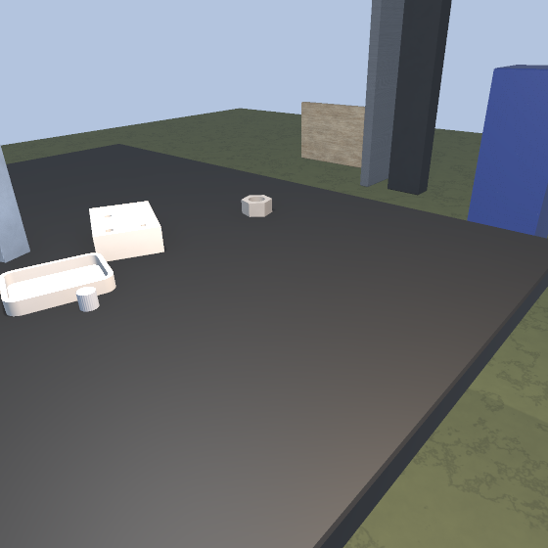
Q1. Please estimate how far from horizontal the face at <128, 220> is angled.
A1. 0°

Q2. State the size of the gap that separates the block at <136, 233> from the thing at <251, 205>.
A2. 12.9 cm

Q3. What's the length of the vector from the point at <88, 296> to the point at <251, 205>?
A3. 28.8 cm

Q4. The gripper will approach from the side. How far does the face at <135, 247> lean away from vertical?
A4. 0°

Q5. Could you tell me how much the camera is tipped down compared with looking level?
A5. 27°

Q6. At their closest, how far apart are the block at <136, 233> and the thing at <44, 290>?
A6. 0.6 cm

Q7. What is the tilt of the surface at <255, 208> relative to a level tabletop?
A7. 89°

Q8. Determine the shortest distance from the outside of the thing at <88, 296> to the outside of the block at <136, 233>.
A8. 9.3 cm

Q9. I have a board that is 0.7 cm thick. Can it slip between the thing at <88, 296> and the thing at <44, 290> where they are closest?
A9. yep

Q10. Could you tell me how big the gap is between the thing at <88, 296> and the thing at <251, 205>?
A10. 27.4 cm

